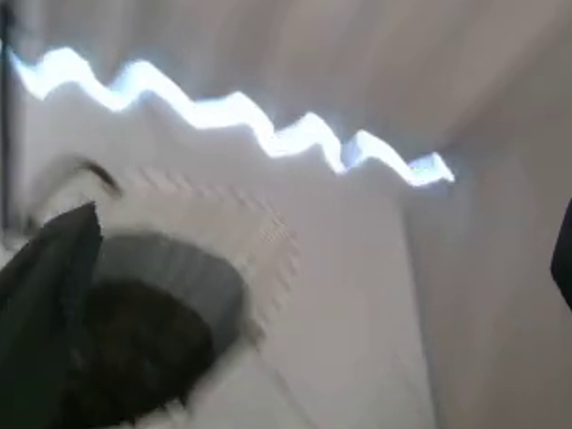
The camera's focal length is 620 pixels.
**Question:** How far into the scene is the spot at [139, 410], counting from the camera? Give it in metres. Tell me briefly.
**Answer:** In camera coordinates, the spot at [139, 410] has a depth of 1.123 metres.

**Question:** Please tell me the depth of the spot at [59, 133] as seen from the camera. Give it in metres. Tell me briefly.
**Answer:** The z-distance from the camera to the spot at [59, 133] is 1.343 metres.

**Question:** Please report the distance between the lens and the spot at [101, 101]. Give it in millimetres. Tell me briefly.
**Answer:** The spot at [101, 101] appears at a camera distance of 1421 millimetres.

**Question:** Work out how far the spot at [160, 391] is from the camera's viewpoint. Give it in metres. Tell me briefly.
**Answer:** From the viewpoint of this photo, the spot at [160, 391] is 1.139 metres away.

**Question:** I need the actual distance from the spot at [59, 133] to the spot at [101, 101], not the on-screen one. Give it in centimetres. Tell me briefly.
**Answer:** A string stretched from the spot at [59, 133] to the spot at [101, 101] would measure 13.5 centimetres.

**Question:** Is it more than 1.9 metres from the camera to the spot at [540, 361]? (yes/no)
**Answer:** No

